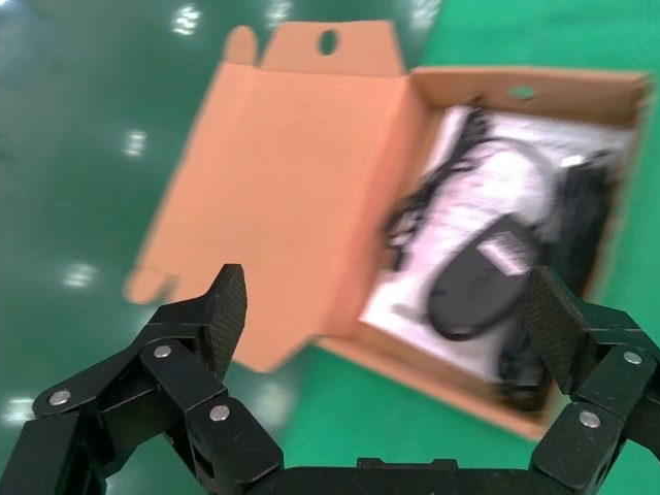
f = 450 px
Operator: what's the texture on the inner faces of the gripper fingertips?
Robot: They have a fine textured, grid-like pattern.
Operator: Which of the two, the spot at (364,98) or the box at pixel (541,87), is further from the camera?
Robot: In terms of distance to the camera, between the spot at (364,98) and the box at pixel (541,87) the larger belongs to the spot at (364,98).
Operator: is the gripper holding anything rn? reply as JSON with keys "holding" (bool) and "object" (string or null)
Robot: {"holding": false, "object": null}
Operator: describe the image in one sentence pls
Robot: A black two-fingered gripper is open above an open cardboard box on a green surface, with a black mouse-shaped device, black cables and white printed paper inside.
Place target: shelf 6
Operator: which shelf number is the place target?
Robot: Shelf 6
